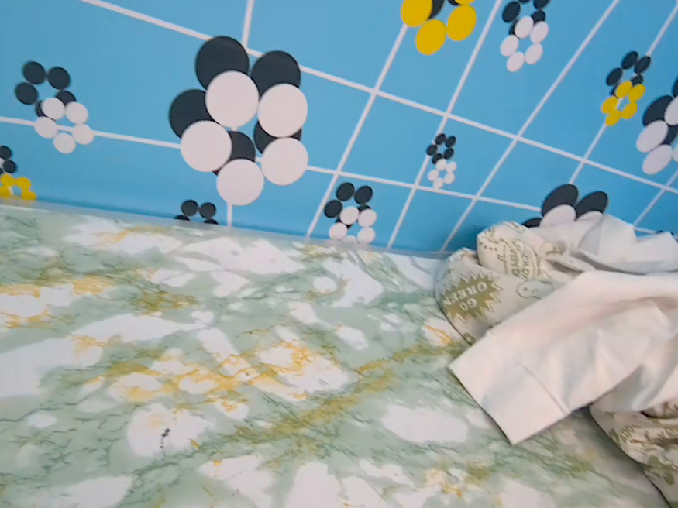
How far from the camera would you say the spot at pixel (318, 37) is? ~55.1 centimeters
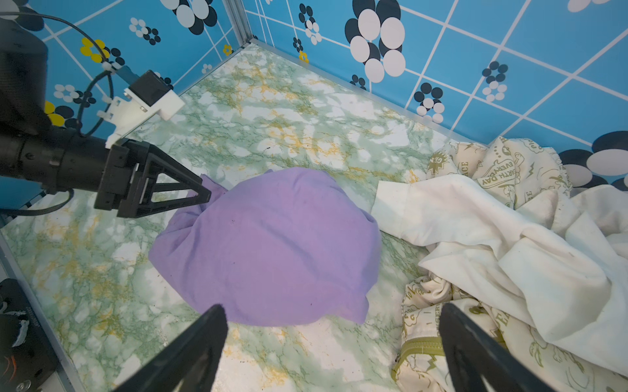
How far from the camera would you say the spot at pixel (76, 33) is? ~45.6 centimeters
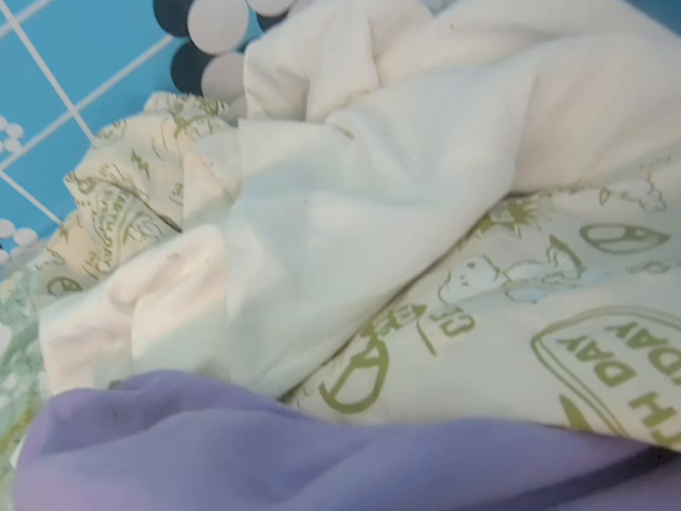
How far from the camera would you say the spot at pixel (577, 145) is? ~29.0 centimeters
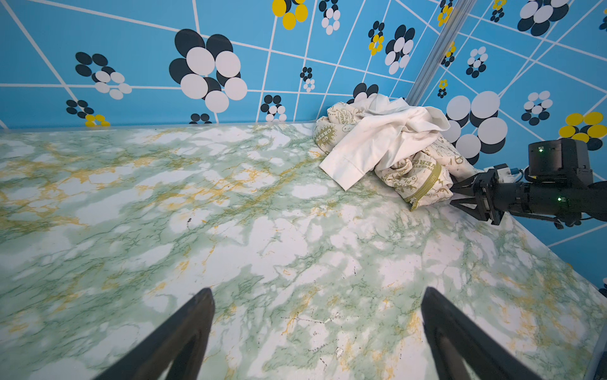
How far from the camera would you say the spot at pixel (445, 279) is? ~40.0 centimeters
